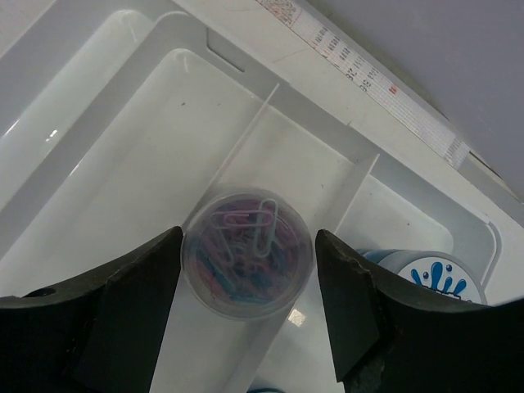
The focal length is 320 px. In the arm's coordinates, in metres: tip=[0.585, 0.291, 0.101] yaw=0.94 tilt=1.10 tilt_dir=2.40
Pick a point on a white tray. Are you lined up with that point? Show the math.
White tray: pixel (166, 122)
Spot straight below the gripper: (248, 237)
Error right in the picture ≈ -0.047 m
Error up in the picture ≈ 0.081 m
Picture right, in the arm's axes = (cos(yaw), sin(yaw)) = (cos(0.94), sin(0.94)) = (0.590, 0.808)
Picture up, in the arm's axes = (-sin(yaw), cos(yaw)) = (-0.808, 0.590)
Move = error right × picture right + error up × picture up = -0.047 × (0.590, 0.808) + 0.081 × (-0.808, 0.590) = (-0.093, 0.010) m
Target = tip + move = (0.585, 0.291) + (-0.093, 0.010) = (0.492, 0.301) m
Distance to move = √((-0.093)² + 0.010²) = 0.094 m
Lined up (within 0.02 m)? 0.094 ≥ 0.02, so no
